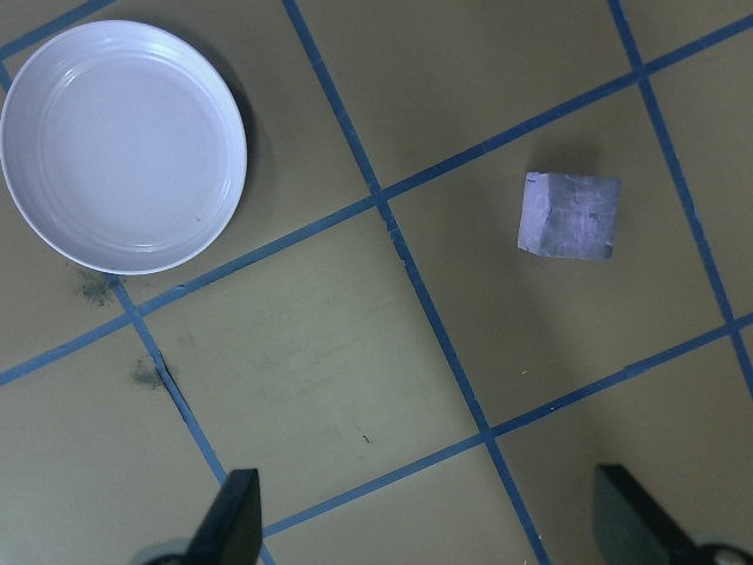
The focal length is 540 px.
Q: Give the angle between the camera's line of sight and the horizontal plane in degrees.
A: 80
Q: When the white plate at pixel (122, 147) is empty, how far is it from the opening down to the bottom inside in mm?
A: 21
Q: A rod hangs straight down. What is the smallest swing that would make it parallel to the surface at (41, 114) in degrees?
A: 58
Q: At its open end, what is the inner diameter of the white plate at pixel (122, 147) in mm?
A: 189
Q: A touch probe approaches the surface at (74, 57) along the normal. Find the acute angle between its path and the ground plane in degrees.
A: 51
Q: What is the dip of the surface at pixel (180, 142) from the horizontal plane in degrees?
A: 1
